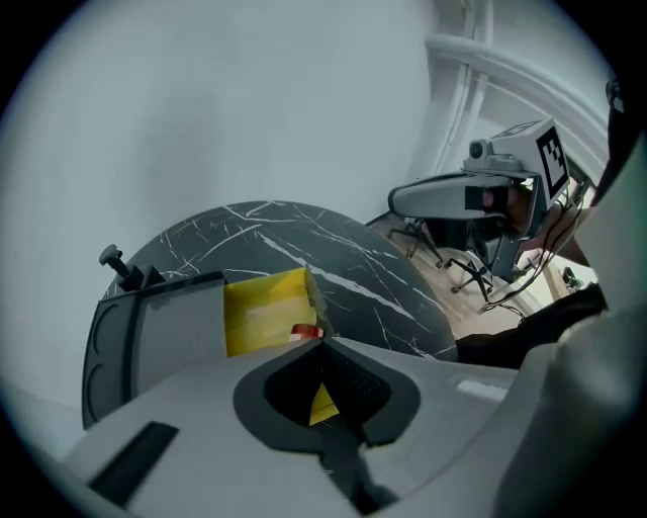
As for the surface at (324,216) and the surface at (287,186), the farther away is the surface at (287,186).
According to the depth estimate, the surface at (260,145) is 18.9 inches from the camera.
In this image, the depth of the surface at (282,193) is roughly 26.9 inches.
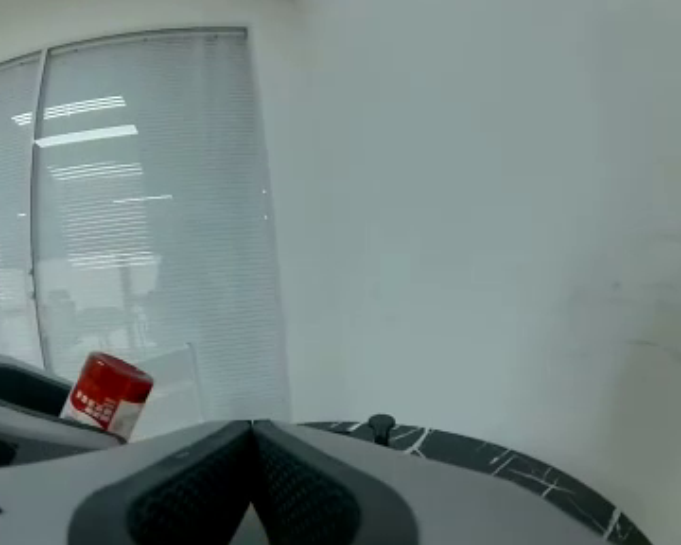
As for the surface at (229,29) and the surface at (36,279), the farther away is the surface at (229,29).
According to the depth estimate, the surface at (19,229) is 28.4 inches from the camera.
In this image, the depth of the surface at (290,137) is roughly 47.4 inches.
